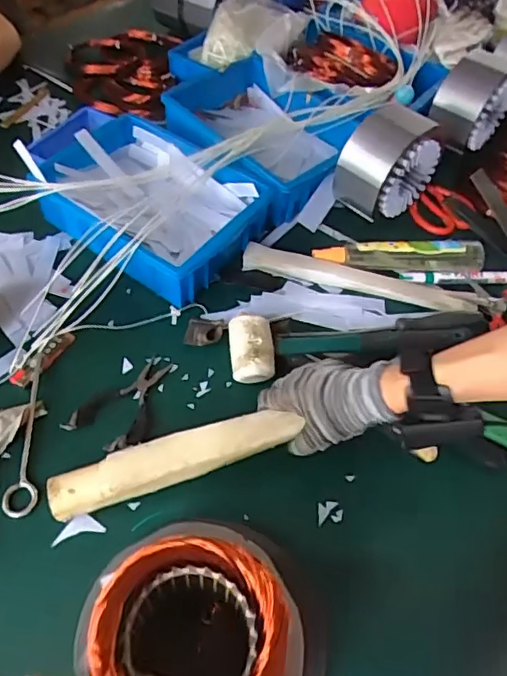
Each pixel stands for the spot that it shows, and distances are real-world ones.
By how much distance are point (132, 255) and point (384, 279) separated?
1.068 ft

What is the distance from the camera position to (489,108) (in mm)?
825

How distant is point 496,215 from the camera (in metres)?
0.83

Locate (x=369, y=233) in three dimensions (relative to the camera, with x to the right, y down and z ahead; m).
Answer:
(0.157, -0.142, 0.758)

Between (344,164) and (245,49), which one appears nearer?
(344,164)

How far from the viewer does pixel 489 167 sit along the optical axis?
850mm

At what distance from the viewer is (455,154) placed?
85.2 centimetres

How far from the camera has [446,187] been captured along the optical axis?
2.787 ft

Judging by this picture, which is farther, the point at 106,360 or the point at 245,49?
the point at 245,49

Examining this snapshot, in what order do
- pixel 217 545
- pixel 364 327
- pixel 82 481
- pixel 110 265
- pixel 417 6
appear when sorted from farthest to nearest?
pixel 417 6 → pixel 364 327 → pixel 110 265 → pixel 82 481 → pixel 217 545

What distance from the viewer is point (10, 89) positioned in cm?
93.0

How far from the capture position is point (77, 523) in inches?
21.00

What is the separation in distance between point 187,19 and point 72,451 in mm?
832

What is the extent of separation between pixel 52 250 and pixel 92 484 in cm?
34.8

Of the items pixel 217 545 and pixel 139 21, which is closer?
pixel 217 545

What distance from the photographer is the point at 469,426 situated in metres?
0.51

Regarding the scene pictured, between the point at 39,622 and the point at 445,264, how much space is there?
1.993ft

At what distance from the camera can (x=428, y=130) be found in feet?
2.32

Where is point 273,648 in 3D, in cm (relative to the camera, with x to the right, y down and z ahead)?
(1.2, 19.8, 37.0)

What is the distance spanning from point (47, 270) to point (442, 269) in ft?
1.71

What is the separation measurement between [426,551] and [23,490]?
0.40 metres

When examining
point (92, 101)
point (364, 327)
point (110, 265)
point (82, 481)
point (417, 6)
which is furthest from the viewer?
point (417, 6)

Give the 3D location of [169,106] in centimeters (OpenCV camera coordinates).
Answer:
(-12.2, -33.8, 78.6)
